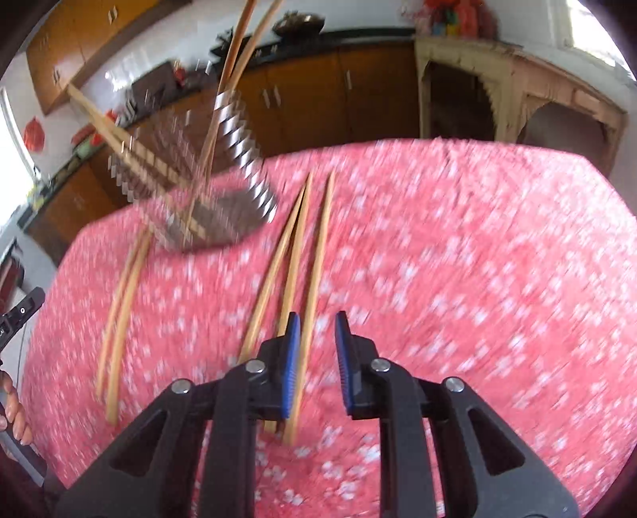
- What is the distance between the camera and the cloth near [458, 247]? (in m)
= 0.179
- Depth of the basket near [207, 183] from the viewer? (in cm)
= 18.0
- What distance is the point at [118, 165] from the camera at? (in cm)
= 16.5
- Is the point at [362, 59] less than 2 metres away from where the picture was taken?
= Yes.
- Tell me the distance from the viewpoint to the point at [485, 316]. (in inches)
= 5.4
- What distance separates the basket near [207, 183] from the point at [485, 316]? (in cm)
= 23.4
